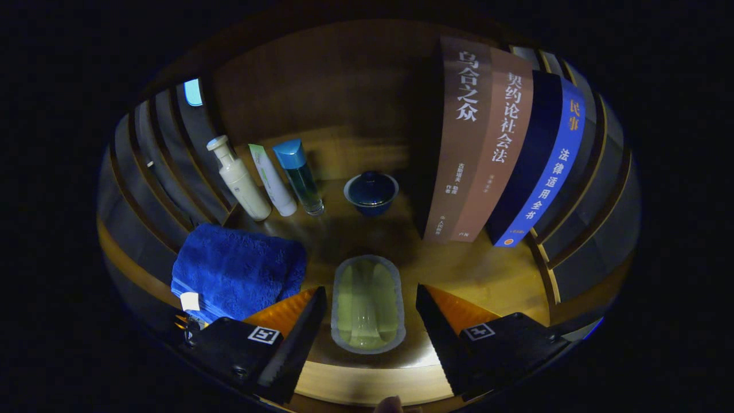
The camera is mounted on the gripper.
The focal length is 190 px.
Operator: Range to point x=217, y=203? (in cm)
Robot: From the viewpoint of this photo, point x=217, y=203 is 26 cm away.
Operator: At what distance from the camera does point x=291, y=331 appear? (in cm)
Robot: The camera sees point x=291, y=331 at a depth of 7 cm.
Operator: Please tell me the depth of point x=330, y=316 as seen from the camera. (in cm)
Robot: Point x=330, y=316 sits 18 cm from the camera.
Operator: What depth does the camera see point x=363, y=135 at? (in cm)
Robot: Relative to the camera, point x=363, y=135 sits at a depth of 28 cm.
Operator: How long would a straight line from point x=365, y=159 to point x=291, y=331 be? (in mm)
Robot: distance from point x=365, y=159 to point x=291, y=331 is roughly 303 mm
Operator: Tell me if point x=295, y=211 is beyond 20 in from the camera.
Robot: No.
